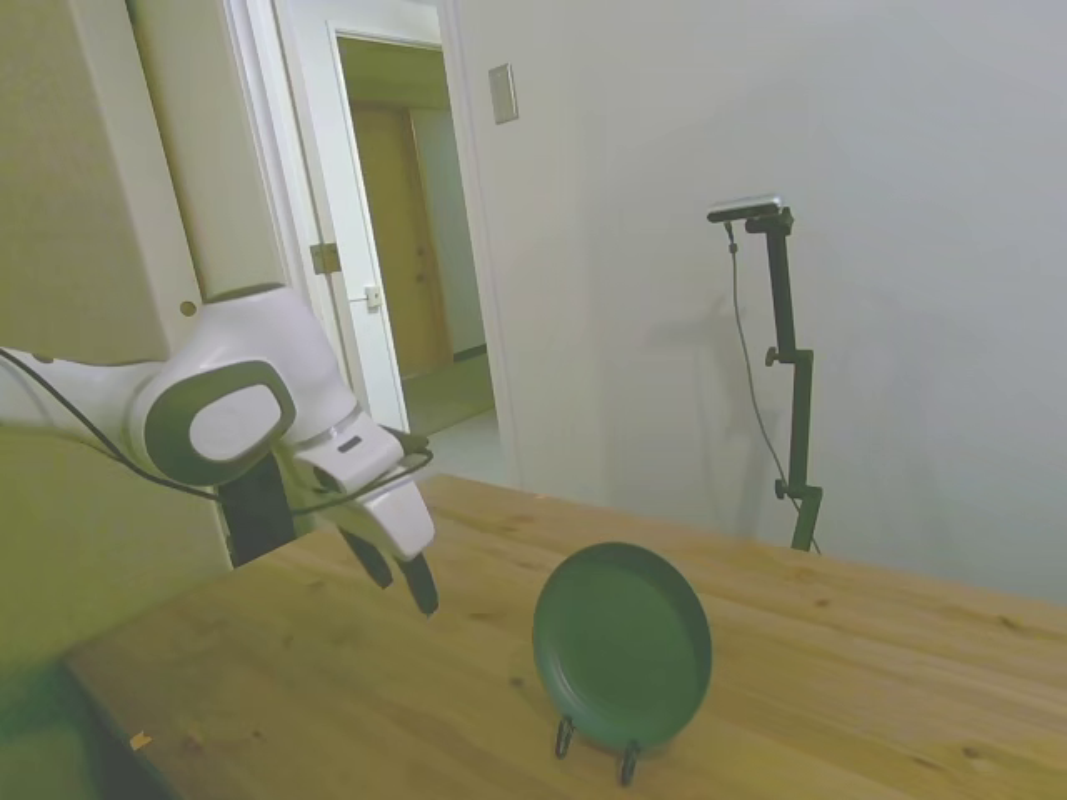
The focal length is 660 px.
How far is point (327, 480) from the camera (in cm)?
56.2
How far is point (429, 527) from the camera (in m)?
0.579
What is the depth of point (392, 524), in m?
0.556
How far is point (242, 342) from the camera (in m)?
0.514
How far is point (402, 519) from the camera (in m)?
0.562
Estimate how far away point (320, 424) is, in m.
0.564
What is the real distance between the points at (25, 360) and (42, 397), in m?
0.029
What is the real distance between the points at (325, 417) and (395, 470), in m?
0.075
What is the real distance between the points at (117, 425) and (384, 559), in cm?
29.9
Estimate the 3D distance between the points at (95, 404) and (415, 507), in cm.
27.1
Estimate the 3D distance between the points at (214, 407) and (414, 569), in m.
0.243
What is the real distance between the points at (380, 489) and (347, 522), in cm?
11.4
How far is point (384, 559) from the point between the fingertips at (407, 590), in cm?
4.7
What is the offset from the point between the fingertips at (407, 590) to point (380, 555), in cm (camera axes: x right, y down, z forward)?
-3.3, -3.2, 1.9
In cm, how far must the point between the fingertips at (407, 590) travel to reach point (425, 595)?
5.4
